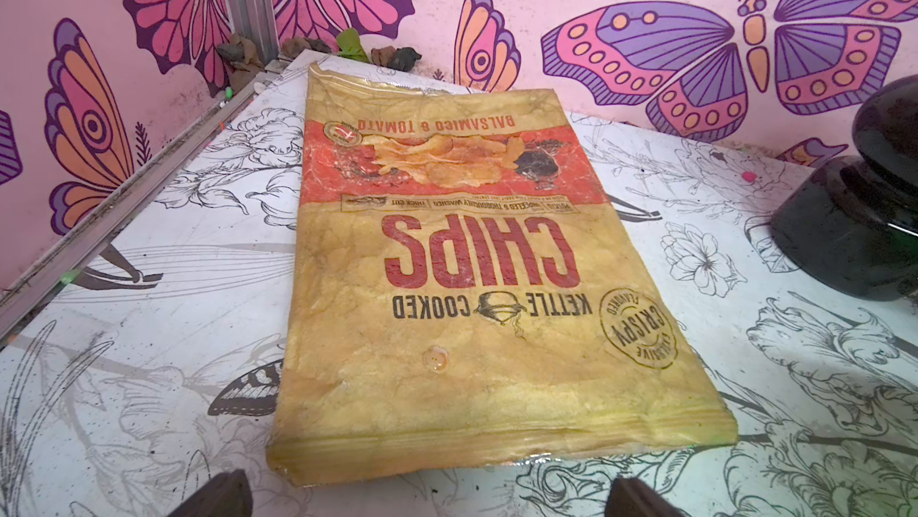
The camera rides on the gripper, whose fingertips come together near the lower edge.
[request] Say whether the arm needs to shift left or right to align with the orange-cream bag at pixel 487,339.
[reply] Right.
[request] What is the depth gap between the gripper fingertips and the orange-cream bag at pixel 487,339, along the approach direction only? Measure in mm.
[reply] ~88 mm.
